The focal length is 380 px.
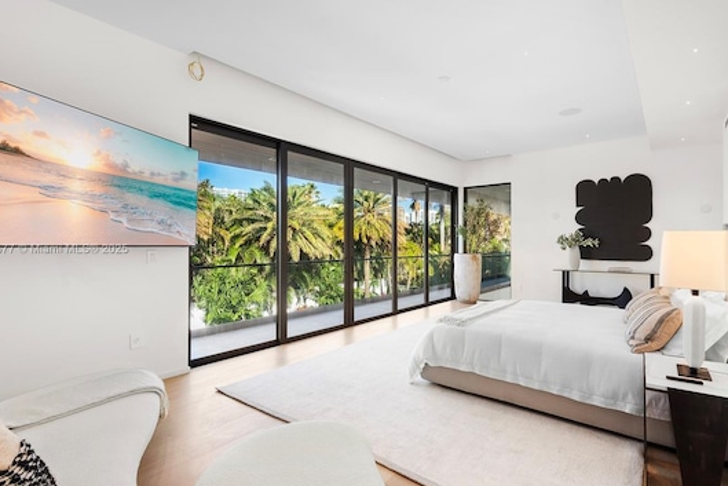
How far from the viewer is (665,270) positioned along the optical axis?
1940 millimetres

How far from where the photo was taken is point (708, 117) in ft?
13.1

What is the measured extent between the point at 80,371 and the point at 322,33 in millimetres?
3188

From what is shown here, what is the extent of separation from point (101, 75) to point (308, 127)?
2073mm

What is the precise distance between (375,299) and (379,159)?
84.9 inches

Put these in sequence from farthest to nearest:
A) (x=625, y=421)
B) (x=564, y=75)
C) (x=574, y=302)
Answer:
(x=574, y=302), (x=564, y=75), (x=625, y=421)

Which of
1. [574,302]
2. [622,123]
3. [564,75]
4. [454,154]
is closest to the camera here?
[564,75]

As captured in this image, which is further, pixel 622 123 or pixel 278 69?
pixel 622 123

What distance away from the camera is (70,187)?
2.71 m

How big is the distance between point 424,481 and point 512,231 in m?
5.84

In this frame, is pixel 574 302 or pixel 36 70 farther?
pixel 574 302

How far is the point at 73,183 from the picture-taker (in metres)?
2.72

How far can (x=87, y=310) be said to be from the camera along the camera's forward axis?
3016 mm

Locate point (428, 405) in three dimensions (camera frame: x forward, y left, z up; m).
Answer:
(2.68, -0.48, -1.18)

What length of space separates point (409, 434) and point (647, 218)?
542 centimetres

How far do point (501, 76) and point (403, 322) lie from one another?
3.41 metres

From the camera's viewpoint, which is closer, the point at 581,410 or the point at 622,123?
the point at 581,410

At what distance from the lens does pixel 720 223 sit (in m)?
4.99

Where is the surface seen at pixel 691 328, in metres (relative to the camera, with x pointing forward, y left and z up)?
(1.75, -1.63, -0.43)

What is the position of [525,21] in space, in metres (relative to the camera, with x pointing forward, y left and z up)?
(2.77, -1.21, 1.66)

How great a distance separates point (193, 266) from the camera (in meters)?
3.80

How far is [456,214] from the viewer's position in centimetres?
775

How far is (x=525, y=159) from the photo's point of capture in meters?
6.82
